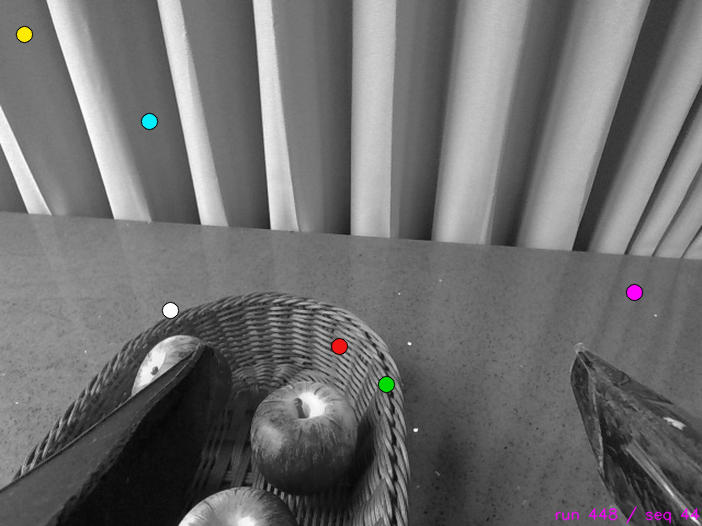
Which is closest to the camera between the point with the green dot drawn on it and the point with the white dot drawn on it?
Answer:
The point with the green dot drawn on it
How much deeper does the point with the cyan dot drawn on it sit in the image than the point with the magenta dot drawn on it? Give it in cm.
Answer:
9.1 centimetres
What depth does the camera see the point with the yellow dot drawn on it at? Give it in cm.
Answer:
60.1 centimetres
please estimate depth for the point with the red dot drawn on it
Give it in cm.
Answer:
40.0 centimetres
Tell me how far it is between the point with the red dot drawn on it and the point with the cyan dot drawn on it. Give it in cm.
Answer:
49.4 centimetres
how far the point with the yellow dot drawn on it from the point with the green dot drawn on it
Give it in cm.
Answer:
68.7 centimetres
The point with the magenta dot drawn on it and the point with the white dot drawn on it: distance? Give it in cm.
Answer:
59.6 centimetres
